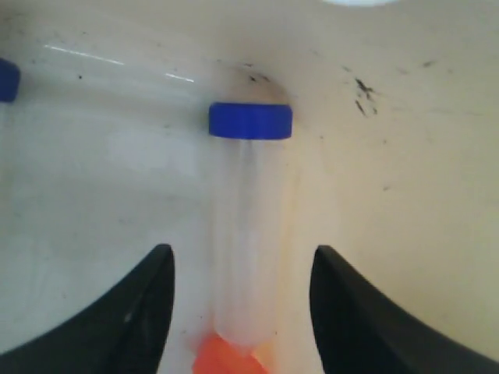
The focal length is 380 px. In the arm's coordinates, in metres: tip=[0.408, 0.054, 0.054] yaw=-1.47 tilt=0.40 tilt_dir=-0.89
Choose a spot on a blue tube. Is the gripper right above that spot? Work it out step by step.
Blue tube: pixel (249, 195)
Where the gripper would land: (203, 225)
Error right in the image: about 0.022 m
Error up in the image: about 0.014 m
Image right, in the arm's axes = (cos(yaw), sin(yaw)) = (cos(-1.47), sin(-1.47)) = (0.101, -0.995)
Image up, in the arm's axes = (-sin(yaw), cos(yaw)) = (0.995, 0.101)
Move = error right * image right + error up * image up = 0.022 * (0.101, -0.995) + 0.014 * (0.995, 0.101) = (0.016, -0.020) m
Target = tip + move = (0.408, 0.054) + (0.016, -0.020) = (0.424, 0.034) m
Length of the move = sqrt(0.016^2 + (-0.020)^2) = 0.026 m
Lined up (within 0.02 m)? 0.026 >= 0.02, so no
